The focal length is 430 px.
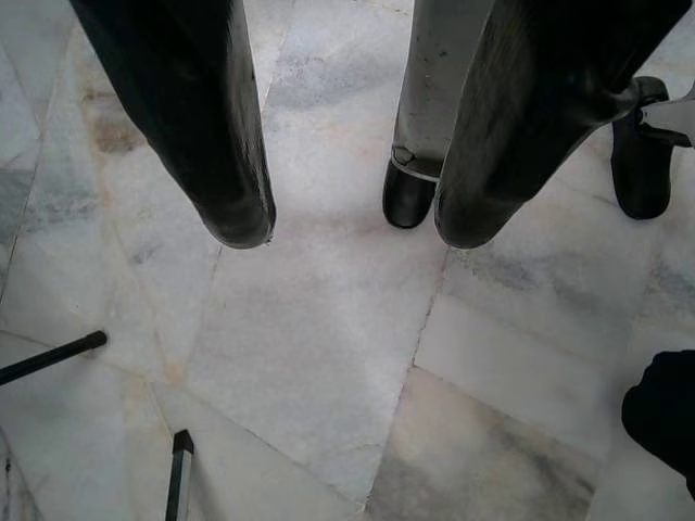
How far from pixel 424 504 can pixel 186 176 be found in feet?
2.176

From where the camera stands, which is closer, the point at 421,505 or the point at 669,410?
the point at 669,410

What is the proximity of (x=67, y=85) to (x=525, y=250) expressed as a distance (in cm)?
72.8

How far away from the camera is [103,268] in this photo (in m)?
0.654

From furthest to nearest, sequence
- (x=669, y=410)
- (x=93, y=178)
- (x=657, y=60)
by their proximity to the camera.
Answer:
(x=93, y=178)
(x=657, y=60)
(x=669, y=410)

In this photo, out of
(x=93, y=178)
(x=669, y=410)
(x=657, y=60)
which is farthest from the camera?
(x=93, y=178)

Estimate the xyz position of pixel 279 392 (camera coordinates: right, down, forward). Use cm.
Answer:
(-10.2, 18.3, 62.7)

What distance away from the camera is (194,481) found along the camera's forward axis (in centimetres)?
63.7

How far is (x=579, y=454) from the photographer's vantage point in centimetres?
59.8

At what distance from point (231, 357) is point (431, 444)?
31.3 cm

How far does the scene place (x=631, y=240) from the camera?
1.921ft

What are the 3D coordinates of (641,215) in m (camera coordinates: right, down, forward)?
(0.391, -0.068, 0.577)

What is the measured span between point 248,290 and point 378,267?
0.193 metres

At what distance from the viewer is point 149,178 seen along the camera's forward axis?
649mm

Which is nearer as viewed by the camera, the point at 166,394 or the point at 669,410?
the point at 669,410

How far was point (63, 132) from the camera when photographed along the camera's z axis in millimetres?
662

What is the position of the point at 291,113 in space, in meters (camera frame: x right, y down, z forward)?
(-0.083, -0.218, 0.616)

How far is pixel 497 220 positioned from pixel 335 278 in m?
0.533

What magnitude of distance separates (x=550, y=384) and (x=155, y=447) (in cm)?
58.1

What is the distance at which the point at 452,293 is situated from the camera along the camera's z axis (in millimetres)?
604

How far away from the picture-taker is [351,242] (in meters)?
0.614

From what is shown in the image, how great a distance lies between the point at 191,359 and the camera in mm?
640
